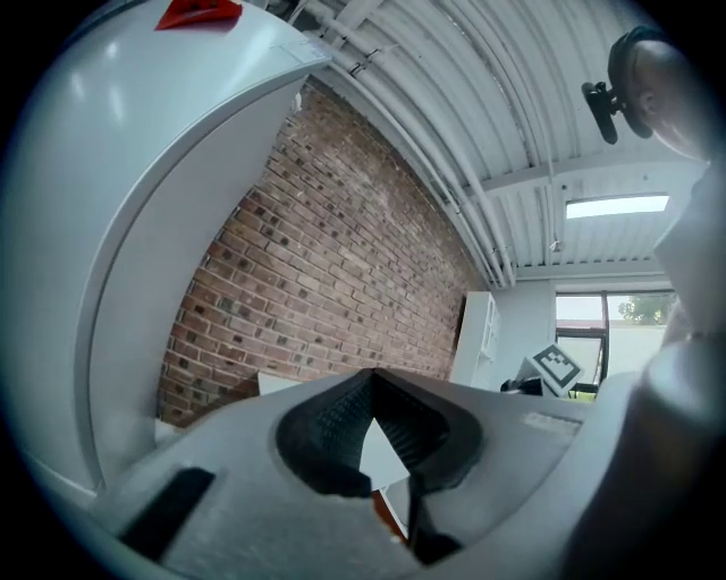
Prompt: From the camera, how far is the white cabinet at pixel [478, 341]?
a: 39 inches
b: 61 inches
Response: b: 61 inches

